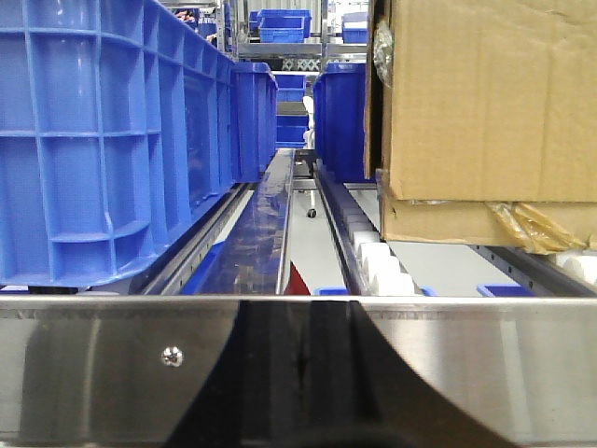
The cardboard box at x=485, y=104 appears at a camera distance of 0.33 m.
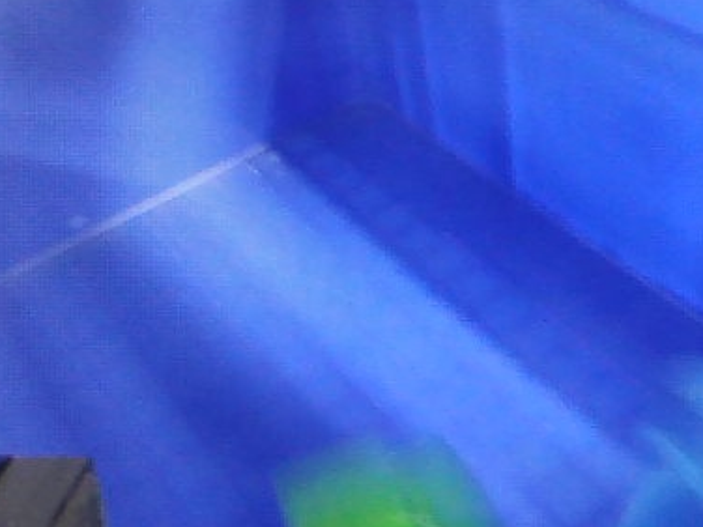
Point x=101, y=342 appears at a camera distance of 0.41 m.
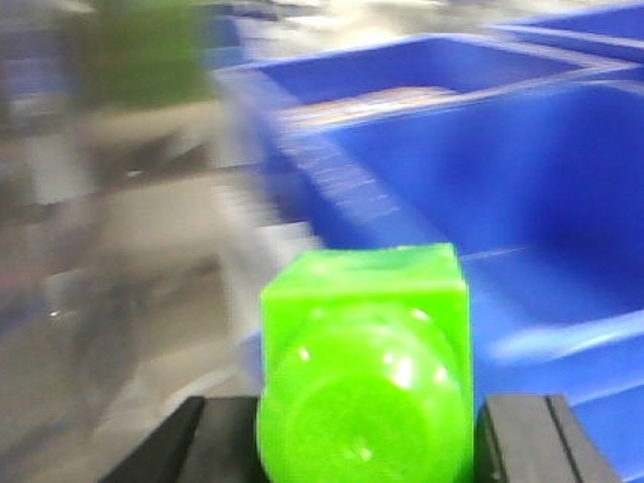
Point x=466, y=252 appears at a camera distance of 0.72 m.
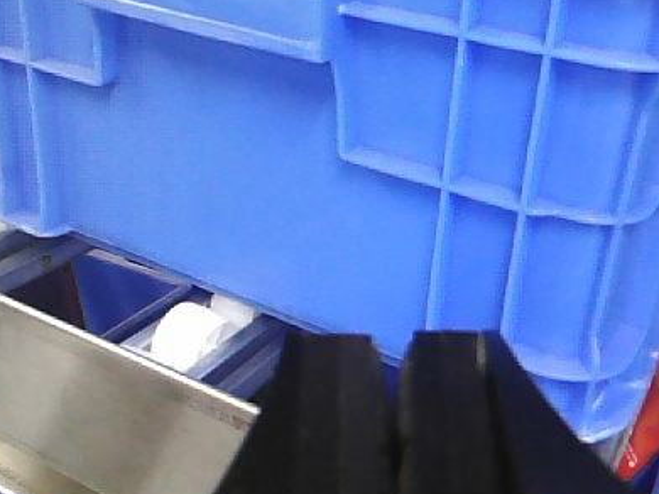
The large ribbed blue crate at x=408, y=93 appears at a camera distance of 0.26 m.
